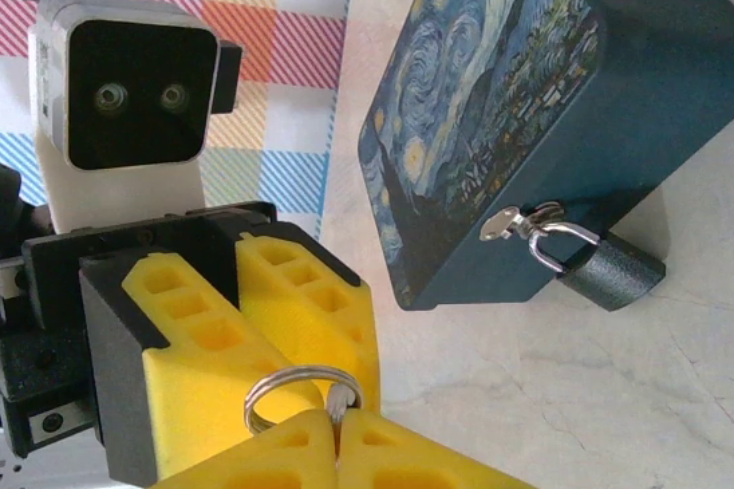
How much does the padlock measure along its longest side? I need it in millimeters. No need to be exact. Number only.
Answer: 50
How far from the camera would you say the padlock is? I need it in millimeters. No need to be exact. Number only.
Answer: 212
